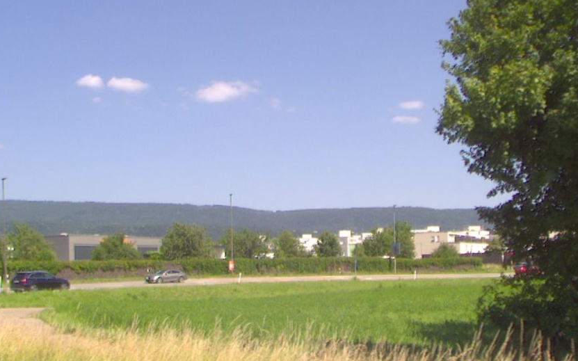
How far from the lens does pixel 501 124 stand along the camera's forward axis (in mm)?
9827

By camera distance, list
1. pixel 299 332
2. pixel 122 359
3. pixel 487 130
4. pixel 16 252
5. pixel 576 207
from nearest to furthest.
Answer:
pixel 122 359
pixel 487 130
pixel 576 207
pixel 299 332
pixel 16 252

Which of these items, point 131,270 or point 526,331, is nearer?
point 526,331

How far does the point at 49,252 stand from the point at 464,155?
6704cm

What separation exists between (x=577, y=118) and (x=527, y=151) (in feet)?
6.67

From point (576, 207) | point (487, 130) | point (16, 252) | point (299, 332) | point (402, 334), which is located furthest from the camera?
point (16, 252)

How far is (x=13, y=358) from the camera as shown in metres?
10.2

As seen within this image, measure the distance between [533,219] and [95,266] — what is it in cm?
6795

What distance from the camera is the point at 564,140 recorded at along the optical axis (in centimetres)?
1008

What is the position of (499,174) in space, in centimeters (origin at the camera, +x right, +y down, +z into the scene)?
(327, -7, 1073)

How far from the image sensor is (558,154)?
1029 cm

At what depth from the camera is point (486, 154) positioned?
12.2 metres

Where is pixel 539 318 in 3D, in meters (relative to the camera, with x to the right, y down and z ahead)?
(4.84, 2.54, 12.92)

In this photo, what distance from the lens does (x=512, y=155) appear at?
35.2 ft

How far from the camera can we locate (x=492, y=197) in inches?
498

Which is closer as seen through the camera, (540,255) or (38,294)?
(540,255)

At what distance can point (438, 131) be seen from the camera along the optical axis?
13405 mm

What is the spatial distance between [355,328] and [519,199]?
39.1ft

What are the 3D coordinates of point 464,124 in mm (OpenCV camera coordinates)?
(2573, -755, 10160)

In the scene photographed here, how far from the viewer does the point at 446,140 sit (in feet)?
42.0

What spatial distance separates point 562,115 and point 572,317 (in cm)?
427

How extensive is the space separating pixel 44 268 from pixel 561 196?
6659 cm

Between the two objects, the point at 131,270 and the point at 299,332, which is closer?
the point at 299,332
